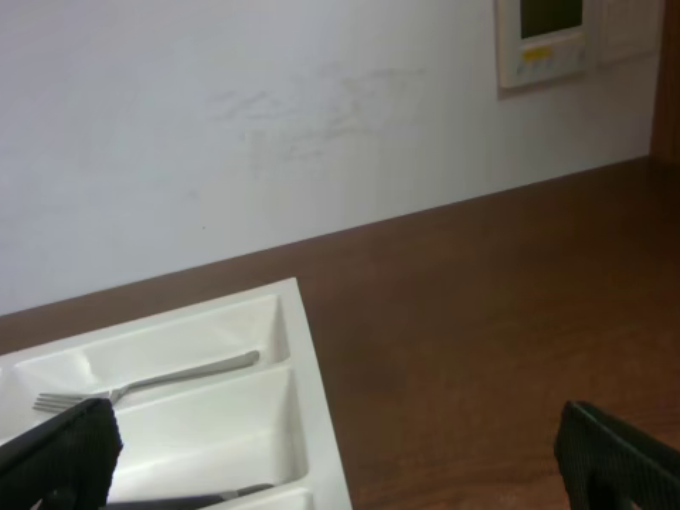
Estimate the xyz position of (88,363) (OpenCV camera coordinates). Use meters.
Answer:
(-0.226, 0.097, 0.407)

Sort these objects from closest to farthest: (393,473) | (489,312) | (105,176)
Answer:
(393,473) → (489,312) → (105,176)

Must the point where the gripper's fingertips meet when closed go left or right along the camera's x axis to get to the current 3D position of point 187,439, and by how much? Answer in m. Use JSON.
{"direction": "left", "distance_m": 0.108}

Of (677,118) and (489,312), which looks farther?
(677,118)

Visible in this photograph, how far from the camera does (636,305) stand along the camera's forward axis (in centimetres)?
38.7

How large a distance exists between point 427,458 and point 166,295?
39.0 cm

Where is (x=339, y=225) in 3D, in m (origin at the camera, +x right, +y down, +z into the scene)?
(-0.001, -0.040, 0.634)

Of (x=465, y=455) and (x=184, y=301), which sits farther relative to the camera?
(x=184, y=301)

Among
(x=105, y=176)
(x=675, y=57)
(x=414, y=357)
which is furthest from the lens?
(x=675, y=57)

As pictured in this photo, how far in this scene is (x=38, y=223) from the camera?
22.11 inches

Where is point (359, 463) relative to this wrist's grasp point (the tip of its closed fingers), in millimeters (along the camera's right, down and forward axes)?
(14, 101, 204)

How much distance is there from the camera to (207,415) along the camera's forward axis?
1.067 feet

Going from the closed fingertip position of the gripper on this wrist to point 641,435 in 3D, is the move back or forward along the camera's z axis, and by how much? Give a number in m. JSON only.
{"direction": "back", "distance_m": 0.020}

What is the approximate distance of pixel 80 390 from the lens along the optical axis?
41.4 centimetres

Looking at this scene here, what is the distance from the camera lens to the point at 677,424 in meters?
0.282

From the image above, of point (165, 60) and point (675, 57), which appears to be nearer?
point (165, 60)

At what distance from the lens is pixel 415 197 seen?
0.637 m

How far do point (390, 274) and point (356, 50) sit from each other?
0.270 meters

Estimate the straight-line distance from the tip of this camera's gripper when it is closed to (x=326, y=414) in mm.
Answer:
194

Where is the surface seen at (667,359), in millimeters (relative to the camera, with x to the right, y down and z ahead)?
(233, 74, 329)

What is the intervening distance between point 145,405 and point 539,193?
0.544 metres

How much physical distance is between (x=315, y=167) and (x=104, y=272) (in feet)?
1.024

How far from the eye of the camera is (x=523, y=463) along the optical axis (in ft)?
0.909

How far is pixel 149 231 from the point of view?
1.936 ft

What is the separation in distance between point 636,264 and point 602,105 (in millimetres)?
293

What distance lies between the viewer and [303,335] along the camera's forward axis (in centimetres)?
35.6

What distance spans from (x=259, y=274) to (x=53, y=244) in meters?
0.269
